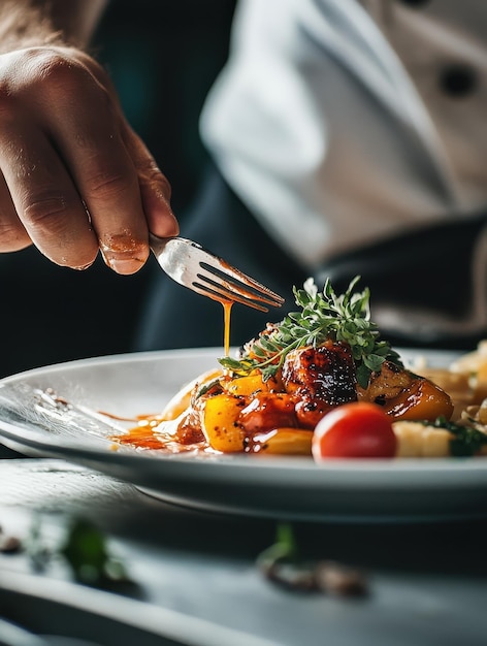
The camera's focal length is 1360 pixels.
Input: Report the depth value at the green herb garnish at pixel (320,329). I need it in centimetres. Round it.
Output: 57 centimetres
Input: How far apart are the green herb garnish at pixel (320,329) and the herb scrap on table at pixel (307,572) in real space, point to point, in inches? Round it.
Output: 6 inches
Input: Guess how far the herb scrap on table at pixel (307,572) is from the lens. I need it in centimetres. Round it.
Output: 43 centimetres
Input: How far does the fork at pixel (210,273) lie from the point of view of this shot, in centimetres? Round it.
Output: 58 centimetres
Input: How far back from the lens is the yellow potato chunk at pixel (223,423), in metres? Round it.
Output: 0.55 metres
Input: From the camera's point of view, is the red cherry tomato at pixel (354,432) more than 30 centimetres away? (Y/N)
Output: Y
